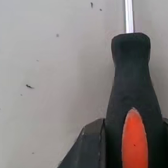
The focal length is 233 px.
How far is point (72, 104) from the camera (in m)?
0.10
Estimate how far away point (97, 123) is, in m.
0.09
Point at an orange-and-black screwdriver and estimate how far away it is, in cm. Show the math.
Location: (135, 143)
Opposite edges: (107, 110), (160, 109)
Size in pixels = √((160 - 107)² + (110 - 109)²) = 53 px
True size ≈ 1.9 cm
Depth = focal length · true size / size in pixels = 233 · 1.9 / 53 = 8.4 cm
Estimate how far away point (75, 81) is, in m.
0.11
